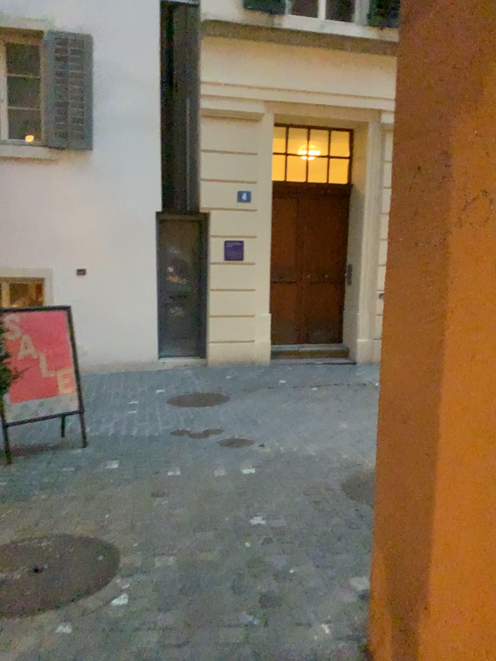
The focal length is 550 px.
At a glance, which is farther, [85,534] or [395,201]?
[85,534]

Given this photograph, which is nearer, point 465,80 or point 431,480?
point 465,80

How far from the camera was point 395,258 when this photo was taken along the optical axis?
5.34 feet

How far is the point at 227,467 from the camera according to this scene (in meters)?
3.77

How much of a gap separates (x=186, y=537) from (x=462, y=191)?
7.20ft

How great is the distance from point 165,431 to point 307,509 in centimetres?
191

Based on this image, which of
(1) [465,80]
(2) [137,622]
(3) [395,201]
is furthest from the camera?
(2) [137,622]

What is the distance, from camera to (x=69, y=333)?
455 centimetres

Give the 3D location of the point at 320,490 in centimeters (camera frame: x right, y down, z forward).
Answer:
(45, 102, 334)

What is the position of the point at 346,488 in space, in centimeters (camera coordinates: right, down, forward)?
(61, 102, 338)

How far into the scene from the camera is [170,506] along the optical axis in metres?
3.13

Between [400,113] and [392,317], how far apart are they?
60cm

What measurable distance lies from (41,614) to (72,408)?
245 centimetres

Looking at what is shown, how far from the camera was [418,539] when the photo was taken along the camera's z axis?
1455mm

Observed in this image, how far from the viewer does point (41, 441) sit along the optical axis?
4383 millimetres

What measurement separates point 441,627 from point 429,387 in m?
0.57

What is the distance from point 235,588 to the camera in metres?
2.29

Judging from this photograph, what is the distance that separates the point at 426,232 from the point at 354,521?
1984 millimetres

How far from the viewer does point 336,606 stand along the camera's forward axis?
85.5 inches

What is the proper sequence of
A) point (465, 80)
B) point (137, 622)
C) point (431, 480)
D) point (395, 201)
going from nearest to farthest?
point (465, 80) → point (431, 480) → point (395, 201) → point (137, 622)

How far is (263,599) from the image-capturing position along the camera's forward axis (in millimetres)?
2213

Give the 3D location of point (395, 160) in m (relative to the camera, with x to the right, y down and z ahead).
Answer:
(0.44, -0.48, 1.62)
